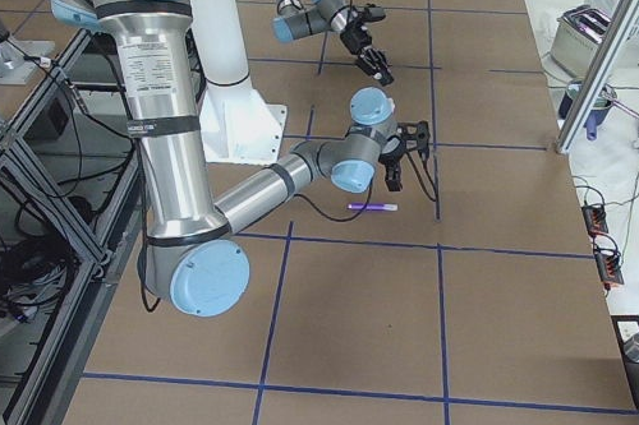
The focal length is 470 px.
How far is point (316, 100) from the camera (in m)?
1.58
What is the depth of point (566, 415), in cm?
98.8
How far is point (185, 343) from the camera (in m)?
1.08
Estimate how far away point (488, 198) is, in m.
1.34
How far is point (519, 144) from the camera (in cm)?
146.5
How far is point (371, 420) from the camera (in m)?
0.98
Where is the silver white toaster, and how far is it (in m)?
(580, 31), 1.755 m
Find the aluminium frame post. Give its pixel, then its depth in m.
(605, 74), 1.206 m
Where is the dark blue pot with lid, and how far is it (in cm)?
(600, 115), 164.2 cm
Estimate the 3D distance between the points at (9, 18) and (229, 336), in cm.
179.3
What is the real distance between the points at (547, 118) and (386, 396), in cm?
108.0
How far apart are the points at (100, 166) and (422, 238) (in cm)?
193.2
